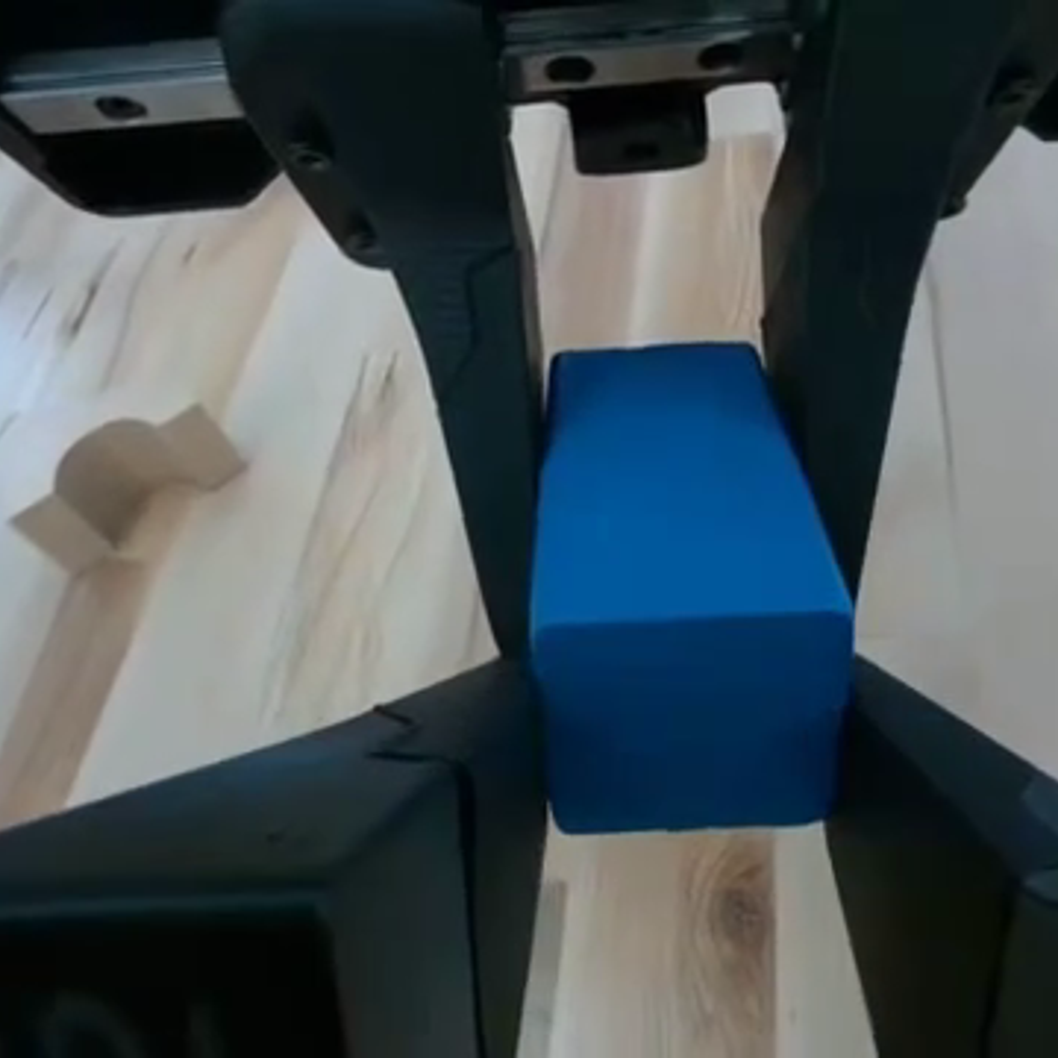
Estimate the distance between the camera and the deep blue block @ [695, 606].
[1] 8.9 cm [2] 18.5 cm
1
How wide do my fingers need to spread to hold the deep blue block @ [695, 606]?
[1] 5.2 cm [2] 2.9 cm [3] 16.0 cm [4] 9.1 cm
2
